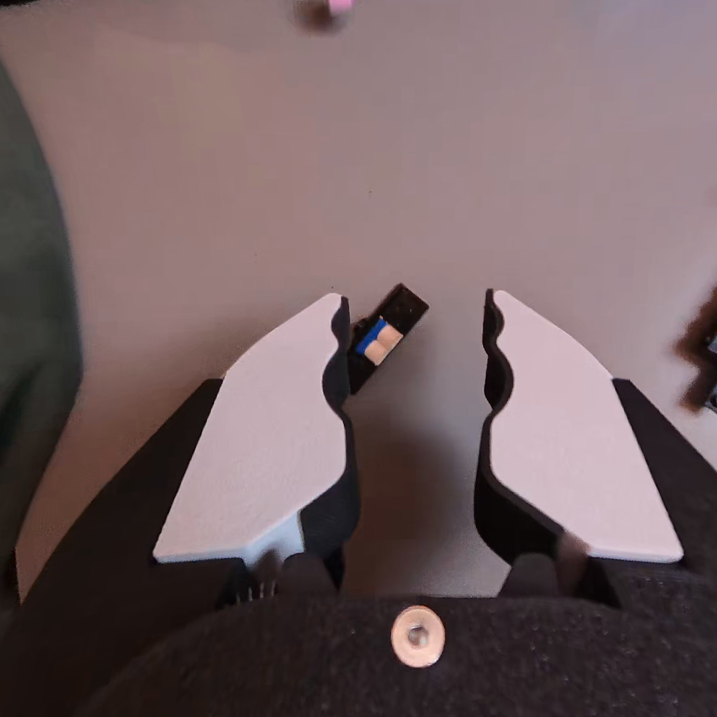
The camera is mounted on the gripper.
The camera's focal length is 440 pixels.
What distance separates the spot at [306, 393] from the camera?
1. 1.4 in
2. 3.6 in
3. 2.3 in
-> 2. 3.6 in
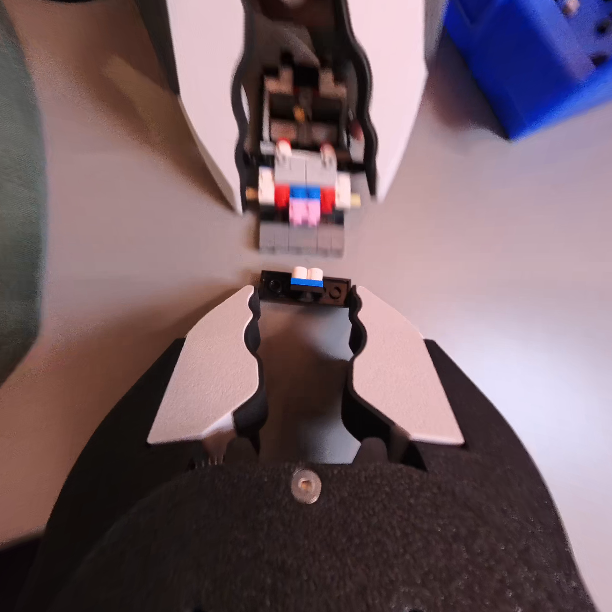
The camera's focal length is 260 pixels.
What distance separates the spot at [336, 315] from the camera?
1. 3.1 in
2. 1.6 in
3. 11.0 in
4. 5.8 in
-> 4. 5.8 in
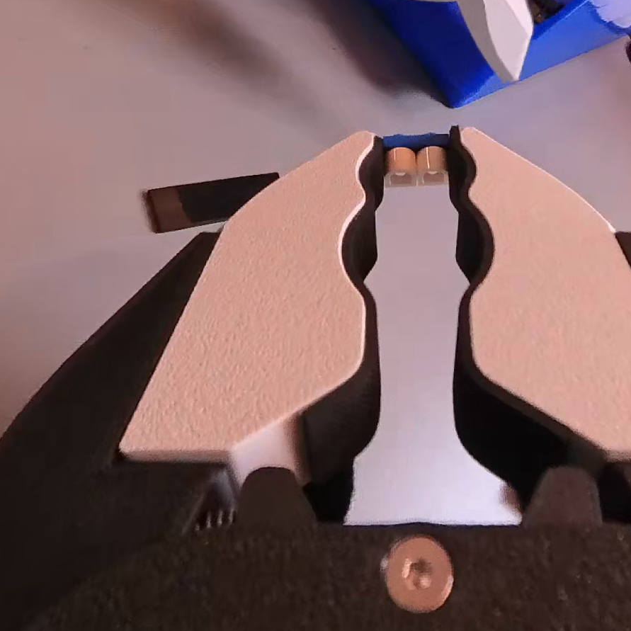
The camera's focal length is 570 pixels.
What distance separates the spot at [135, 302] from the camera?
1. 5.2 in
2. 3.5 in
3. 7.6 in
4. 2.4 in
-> 2. 3.5 in
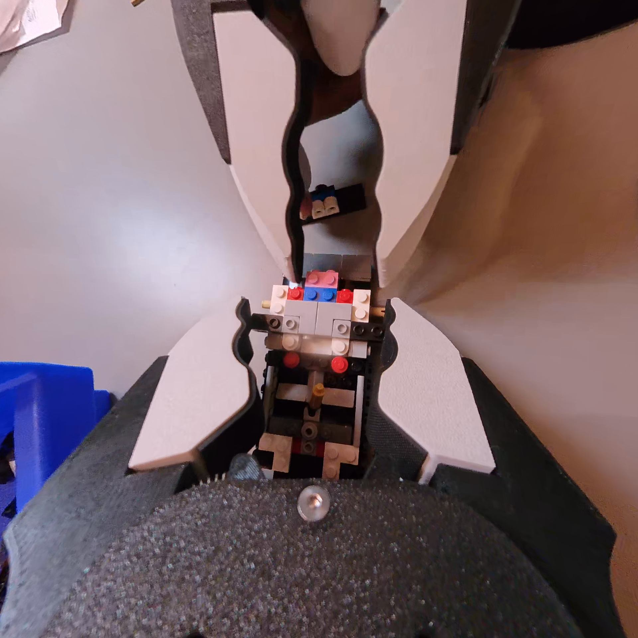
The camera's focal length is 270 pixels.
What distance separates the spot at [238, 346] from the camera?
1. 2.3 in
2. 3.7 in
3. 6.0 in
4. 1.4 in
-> 2. 3.7 in
